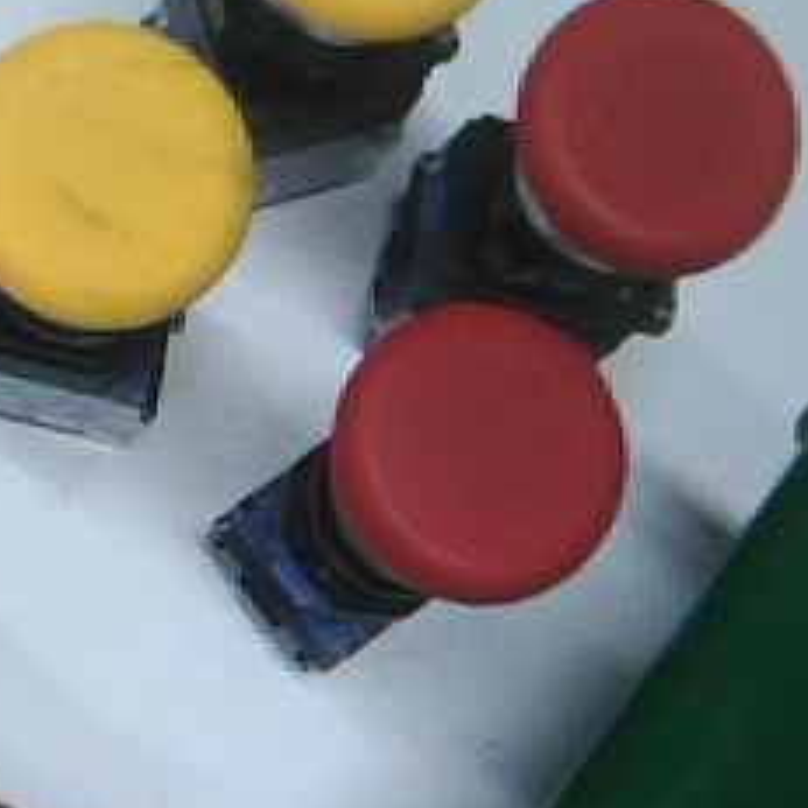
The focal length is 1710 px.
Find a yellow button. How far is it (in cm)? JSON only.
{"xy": [103, 155], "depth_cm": 21.0}
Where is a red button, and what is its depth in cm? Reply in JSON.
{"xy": [652, 103], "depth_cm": 22.1}
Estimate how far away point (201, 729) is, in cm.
28.0
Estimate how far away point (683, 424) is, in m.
0.300
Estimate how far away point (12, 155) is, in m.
0.209
